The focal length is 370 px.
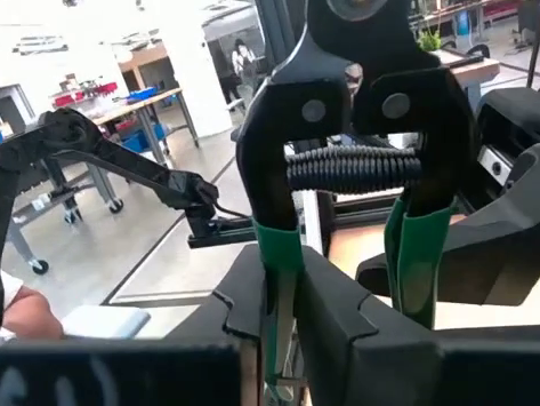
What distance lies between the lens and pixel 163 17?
17.450 feet

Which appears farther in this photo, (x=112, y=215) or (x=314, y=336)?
(x=112, y=215)

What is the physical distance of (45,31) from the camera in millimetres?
4864

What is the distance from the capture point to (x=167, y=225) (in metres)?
3.33

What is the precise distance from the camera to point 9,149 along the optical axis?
0.42m

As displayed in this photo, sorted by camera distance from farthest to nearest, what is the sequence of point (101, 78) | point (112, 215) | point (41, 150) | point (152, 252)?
point (101, 78), point (112, 215), point (152, 252), point (41, 150)

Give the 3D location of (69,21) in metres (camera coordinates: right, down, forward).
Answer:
(-2.852, -2.576, 5.038)

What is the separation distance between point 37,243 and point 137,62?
3.12 m

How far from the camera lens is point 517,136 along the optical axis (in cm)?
17.1

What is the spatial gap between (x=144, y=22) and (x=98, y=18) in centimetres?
64.6

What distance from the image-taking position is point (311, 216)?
60.8 cm

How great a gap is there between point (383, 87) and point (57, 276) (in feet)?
11.28

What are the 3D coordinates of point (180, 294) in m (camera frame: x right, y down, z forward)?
(-0.547, 0.558, 2.242)

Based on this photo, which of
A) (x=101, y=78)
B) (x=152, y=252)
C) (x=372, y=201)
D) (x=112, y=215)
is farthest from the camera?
(x=101, y=78)

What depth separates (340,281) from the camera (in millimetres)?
81

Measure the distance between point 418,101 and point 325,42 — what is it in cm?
2.2

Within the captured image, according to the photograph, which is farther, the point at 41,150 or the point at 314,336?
the point at 41,150

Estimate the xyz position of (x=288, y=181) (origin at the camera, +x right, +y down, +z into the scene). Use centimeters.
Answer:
(0.4, -0.5, 8.3)

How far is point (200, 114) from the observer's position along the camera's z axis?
5765 mm

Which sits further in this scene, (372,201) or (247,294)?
(372,201)

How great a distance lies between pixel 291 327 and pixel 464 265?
0.229 feet

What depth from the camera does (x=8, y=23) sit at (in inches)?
180.40

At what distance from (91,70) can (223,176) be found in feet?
9.79
